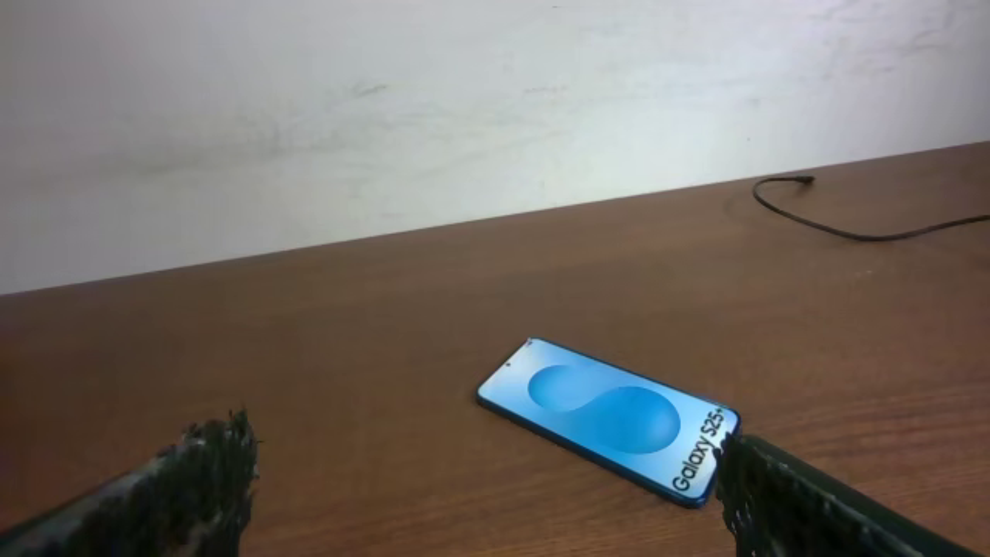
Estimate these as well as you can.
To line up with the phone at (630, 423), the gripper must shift right.
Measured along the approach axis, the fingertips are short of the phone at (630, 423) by 0.17 m.
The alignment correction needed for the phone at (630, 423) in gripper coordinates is 0.08 m to the right and 0.15 m down.
